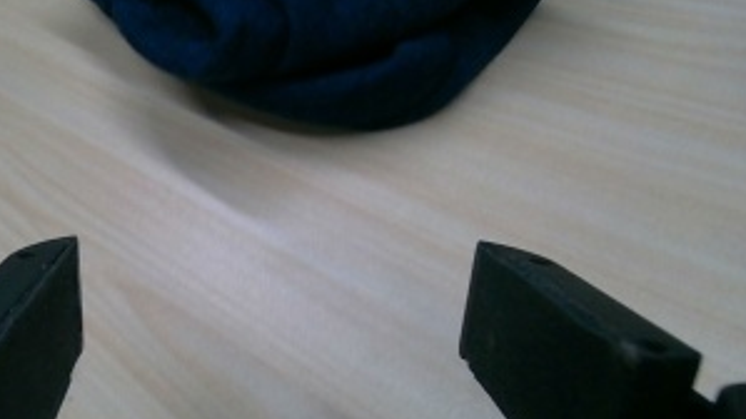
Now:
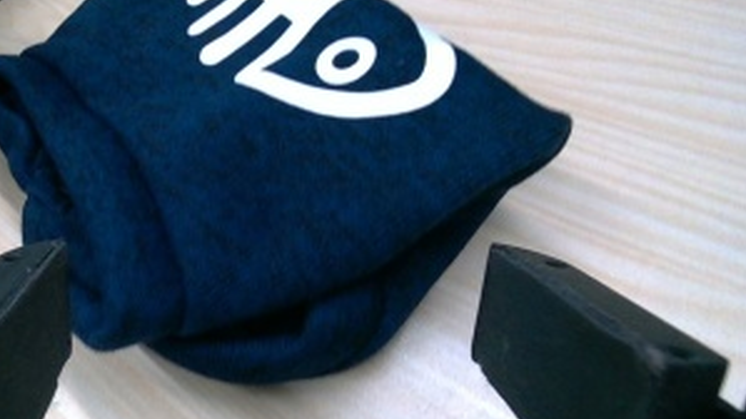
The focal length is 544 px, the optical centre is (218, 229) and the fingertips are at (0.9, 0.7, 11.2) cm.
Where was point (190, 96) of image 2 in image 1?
out of view
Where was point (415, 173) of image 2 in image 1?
out of view
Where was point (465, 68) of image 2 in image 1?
out of view
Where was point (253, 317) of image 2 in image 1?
[347, 47]
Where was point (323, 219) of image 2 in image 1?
out of view
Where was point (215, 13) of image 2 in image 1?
out of view
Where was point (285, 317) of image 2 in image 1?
[376, 49]
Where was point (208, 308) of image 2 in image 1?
[309, 32]
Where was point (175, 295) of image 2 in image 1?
[280, 18]
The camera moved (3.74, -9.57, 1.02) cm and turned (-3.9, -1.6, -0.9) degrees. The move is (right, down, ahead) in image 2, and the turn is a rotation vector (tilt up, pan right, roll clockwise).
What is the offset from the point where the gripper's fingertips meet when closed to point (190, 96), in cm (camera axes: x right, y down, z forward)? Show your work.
Match in image 1: out of view, so can't triangulate
Depth ≈ 20.7 cm
Right of the camera = (x − centre x) × depth / focal length = (190 − 218) × 20.7 / 544 = -1.1 cm
Down from the camera = (y − centre y) × depth / focal length = (96 − 229) × 20.7 / 544 = -5.1 cm
From the fingertips = (right, down, depth) − fingertips = (-1.1, -5.1, 20.7) − (0.9, 0.7, 11.2) = (-2.0, -5.8, 9.5) cm
Between the fingers? no
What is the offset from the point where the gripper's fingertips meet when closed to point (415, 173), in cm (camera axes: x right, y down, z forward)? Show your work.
Match in image 1: out of view, so can't triangulate
Depth ≈ 15.7 cm
Right of the camera = (x − centre x) × depth / focal length = (415 − 218) × 15.7 / 544 = 5.7 cm
Down from the camera = (y − centre y) × depth / focal length = (173 − 229) × 15.7 / 544 = -1.6 cm
From the fingertips = (right, down, depth) − fingertips = (5.7, -1.6, 15.7) − (0.9, 0.7, 11.2) = (4.8, -2.3, 4.5) cm
Between the fingers? no
